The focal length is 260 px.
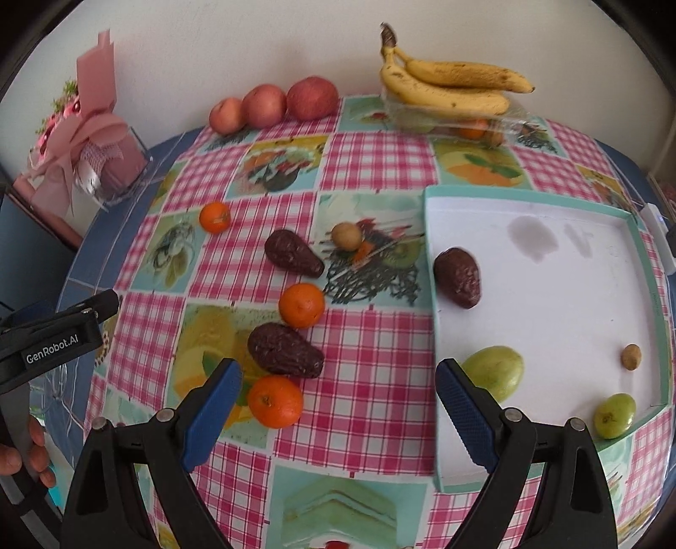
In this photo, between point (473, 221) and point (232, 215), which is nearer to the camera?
point (473, 221)

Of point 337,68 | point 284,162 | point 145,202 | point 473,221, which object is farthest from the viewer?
point 145,202

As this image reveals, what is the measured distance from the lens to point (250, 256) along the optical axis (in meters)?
0.241

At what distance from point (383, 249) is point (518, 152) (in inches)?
9.72

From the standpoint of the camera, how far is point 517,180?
0.218m

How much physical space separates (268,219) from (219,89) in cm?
35.2

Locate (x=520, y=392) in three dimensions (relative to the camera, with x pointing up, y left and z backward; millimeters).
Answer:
(-76, -136, -146)

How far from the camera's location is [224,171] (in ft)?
0.990

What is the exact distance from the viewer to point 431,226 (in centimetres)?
21.1

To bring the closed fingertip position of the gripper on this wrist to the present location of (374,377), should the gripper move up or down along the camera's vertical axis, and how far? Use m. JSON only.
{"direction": "down", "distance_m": 0.026}

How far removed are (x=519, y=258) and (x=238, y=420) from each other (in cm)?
27.3

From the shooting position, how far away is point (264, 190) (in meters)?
0.272

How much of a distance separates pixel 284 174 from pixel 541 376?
32.2 centimetres

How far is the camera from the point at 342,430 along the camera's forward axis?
0.165 metres

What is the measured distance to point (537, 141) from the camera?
0.252 metres

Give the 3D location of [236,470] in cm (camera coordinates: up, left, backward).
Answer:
(-14.4, 8.0, -15.9)

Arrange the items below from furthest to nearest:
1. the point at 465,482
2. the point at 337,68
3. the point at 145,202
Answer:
1. the point at 145,202
2. the point at 337,68
3. the point at 465,482

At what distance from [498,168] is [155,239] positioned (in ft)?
1.448

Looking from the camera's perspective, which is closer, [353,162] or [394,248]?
[394,248]

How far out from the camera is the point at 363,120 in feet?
1.023

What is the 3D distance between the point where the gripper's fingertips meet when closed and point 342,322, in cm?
7.0

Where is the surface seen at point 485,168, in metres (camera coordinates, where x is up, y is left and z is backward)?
(0.136, -0.166, -0.232)

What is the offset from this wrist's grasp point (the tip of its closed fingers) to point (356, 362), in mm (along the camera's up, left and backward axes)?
(-16, -13, -55)

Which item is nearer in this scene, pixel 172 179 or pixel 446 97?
pixel 446 97

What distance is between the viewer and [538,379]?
145 millimetres

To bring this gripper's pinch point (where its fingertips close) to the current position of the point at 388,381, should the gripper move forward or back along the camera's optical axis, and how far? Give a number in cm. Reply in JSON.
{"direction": "forward", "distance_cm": 4.5}

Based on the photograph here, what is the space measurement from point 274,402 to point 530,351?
0.626 feet
